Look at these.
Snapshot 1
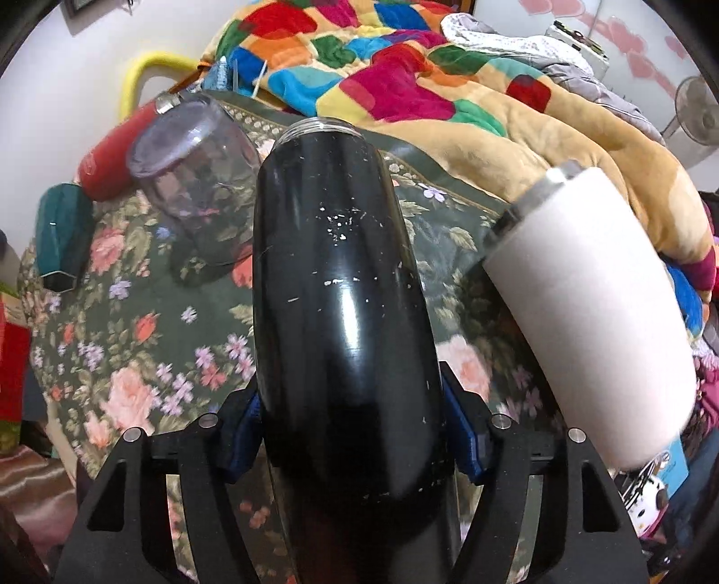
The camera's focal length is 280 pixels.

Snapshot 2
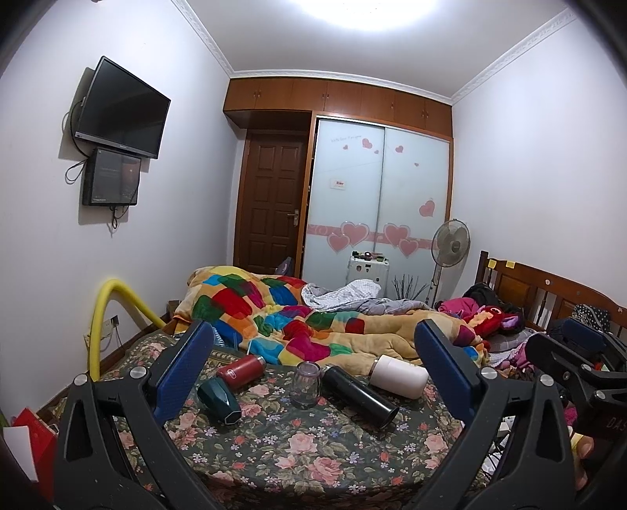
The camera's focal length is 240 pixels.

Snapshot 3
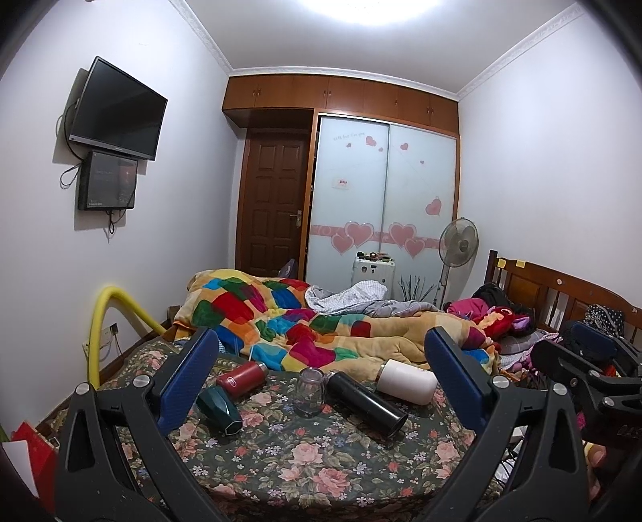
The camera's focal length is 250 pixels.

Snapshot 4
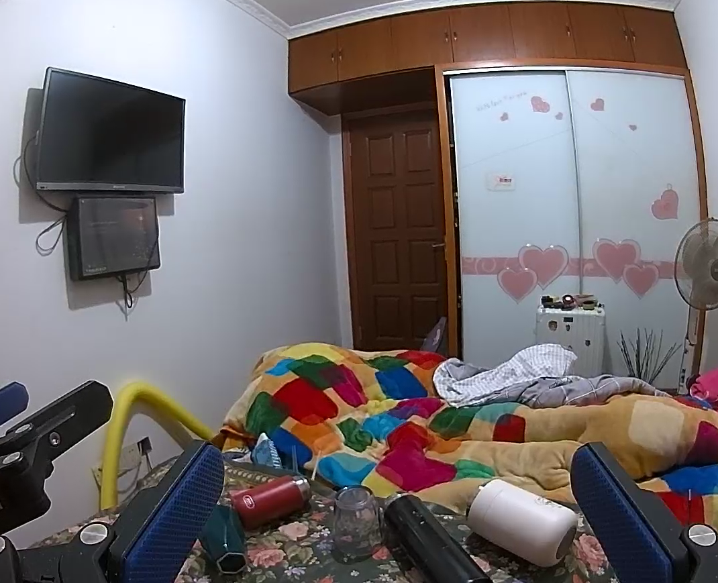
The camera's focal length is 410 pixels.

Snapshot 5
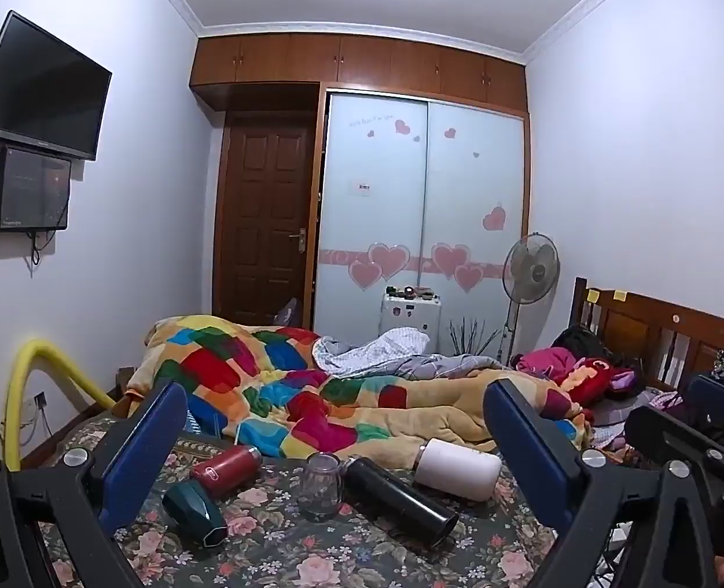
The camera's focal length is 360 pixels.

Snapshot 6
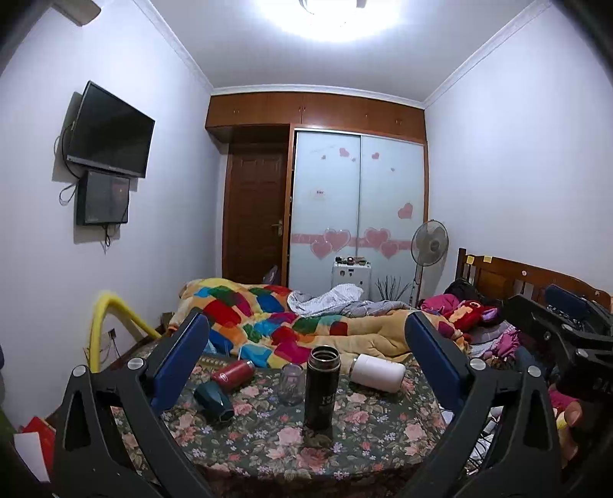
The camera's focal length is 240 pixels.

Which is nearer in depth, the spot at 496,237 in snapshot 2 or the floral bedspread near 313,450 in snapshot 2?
floral bedspread near 313,450 in snapshot 2
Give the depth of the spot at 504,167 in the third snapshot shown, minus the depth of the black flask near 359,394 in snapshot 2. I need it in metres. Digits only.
1.020
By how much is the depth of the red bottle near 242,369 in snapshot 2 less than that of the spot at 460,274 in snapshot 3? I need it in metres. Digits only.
1.674
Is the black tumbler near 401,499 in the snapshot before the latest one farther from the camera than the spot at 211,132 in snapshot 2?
no
